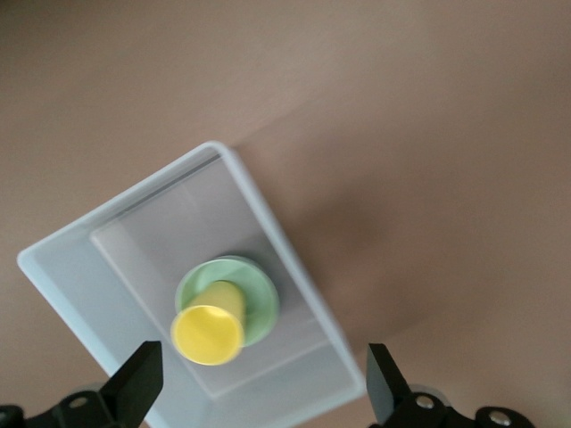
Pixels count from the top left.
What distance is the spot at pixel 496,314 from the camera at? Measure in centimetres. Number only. 46.6
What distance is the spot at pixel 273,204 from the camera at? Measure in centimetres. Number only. 43.1
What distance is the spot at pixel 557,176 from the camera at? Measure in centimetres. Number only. 42.0
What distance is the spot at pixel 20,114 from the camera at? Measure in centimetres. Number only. 40.5
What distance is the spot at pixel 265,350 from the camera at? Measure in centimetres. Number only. 48.3
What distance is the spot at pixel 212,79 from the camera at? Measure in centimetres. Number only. 39.5
